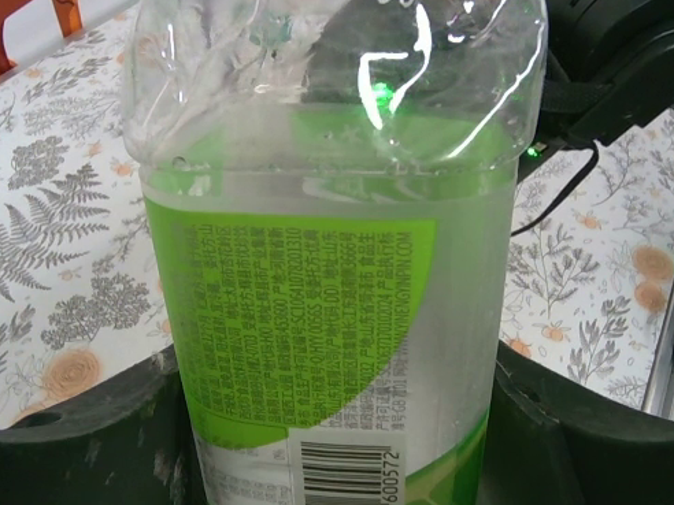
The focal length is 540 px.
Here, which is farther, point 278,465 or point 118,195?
point 118,195

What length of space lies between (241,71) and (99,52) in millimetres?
662

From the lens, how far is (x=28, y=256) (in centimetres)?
45.6

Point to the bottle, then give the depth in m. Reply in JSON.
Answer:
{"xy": [332, 319], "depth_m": 0.071}

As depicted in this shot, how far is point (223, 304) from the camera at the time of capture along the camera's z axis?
0.072 metres

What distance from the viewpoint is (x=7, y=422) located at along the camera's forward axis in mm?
375

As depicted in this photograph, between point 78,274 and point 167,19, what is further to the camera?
point 78,274

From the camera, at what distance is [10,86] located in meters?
0.586

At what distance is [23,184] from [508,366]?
20.72 inches

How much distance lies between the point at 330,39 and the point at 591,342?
44.2cm

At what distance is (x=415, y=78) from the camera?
0.066 metres

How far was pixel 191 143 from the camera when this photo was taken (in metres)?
0.064

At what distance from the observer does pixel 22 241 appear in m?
0.466

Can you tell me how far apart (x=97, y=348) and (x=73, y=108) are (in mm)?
293

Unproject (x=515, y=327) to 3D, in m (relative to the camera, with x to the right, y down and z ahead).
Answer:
(0.149, 0.063, 0.446)

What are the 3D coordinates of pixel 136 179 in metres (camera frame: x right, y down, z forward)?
(-0.193, -0.070, 0.515)

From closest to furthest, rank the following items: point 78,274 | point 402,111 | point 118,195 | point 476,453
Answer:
1. point 402,111
2. point 476,453
3. point 78,274
4. point 118,195

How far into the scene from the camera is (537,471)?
0.240 feet
